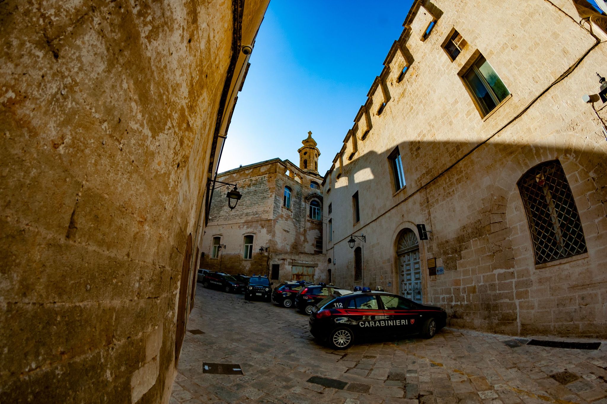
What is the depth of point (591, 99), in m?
4.875
